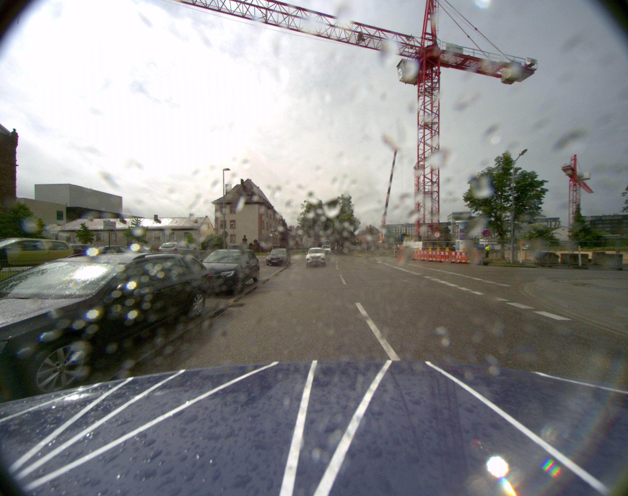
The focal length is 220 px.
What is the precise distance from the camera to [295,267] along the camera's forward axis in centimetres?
1782

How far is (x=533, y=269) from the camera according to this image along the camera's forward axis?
609 inches

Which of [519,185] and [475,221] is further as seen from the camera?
[475,221]

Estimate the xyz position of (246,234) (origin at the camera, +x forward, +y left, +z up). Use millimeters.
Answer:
(50743, 15898, 3720)

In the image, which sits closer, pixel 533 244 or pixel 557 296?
pixel 557 296

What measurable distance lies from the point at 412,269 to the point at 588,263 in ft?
61.8

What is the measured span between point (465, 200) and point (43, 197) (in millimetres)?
112259

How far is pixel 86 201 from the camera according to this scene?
241 feet

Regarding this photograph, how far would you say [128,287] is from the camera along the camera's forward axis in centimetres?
481

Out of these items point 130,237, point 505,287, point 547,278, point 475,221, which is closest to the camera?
point 505,287

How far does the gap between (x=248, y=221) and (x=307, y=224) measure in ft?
49.7

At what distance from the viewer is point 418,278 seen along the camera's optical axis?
10.3 m

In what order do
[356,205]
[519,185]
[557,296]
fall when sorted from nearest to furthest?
[557,296] → [519,185] → [356,205]

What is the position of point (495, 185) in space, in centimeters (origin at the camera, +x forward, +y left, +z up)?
(1767, -1445, 523)

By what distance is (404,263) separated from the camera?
2020cm

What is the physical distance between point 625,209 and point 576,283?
16795mm

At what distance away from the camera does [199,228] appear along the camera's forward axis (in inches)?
2006

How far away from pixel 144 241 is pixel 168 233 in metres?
5.18

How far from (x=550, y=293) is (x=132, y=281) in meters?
12.0

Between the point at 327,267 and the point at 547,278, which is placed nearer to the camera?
the point at 547,278

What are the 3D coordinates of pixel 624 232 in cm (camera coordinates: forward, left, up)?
(3985, -5596, 333)

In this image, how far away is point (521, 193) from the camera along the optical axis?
59.8 feet

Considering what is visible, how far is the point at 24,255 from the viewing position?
30.4 ft
